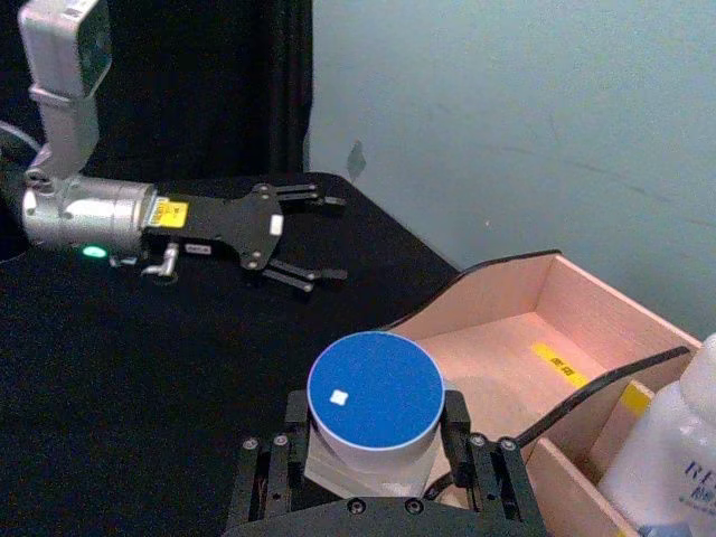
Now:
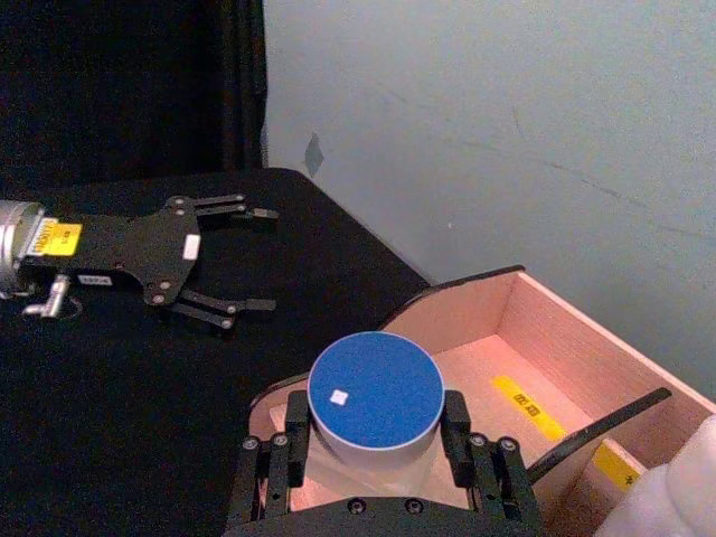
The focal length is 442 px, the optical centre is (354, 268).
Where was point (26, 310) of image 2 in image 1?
[146, 270]
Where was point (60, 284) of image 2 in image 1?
[172, 250]
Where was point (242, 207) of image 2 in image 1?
[314, 195]
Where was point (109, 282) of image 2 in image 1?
[208, 251]
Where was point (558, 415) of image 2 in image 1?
[589, 374]
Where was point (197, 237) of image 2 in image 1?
[280, 217]
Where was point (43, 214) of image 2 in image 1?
[156, 194]
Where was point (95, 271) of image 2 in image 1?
[200, 240]
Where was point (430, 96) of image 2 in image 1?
[472, 106]
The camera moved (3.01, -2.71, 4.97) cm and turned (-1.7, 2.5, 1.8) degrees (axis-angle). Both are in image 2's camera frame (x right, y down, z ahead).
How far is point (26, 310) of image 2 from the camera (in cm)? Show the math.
Same point in image 1: (146, 270)
Lens distortion: small
With the camera's turn undone = (146, 270) rotated by (1.7, -2.5, -1.8) degrees = (122, 264)
Parallax in x = 122 - 26 = 96 px
Pixels from centre = 122 - 354 = -232 px
Depth = (focal length * move right - pixels from centre * move ahead) / parallax = (442 * 3.01 - (-232) * 4.97) / 96 = (1330.42 - (-1153.04)) / 96 = 2483.46 / 96 = 25.9 cm
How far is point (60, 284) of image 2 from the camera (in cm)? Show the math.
Same point in image 1: (172, 250)
Lens distortion: small
With the camera's turn undone = (172, 250) rotated by (1.7, -2.5, -1.8) degrees = (148, 243)
Parallax in x = 148 - 60 = 88 px
Pixels from centre = 148 - 354 = -206 px
Depth = (focal length * move right - pixels from centre * move ahead) / parallax = (442 * 3.01 - (-206) * 4.97) / 88 = (1330.42 - (-1023.82)) / 88 = 2354.24 / 88 = 26.8 cm
